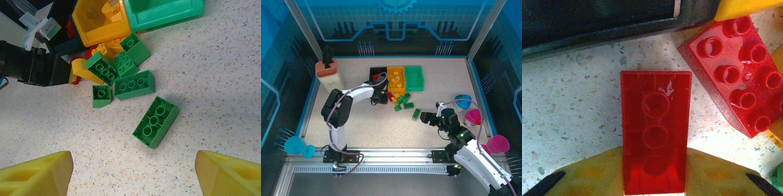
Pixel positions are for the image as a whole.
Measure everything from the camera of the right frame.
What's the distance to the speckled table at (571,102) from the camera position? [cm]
Approx. 9.2 cm
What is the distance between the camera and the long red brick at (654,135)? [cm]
Approx. 7.8 cm
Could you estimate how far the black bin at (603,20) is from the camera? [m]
Approx. 0.053 m
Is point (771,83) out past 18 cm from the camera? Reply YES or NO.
NO
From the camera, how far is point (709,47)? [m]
Approx. 0.076 m
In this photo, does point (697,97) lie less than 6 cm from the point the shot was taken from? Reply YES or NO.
NO
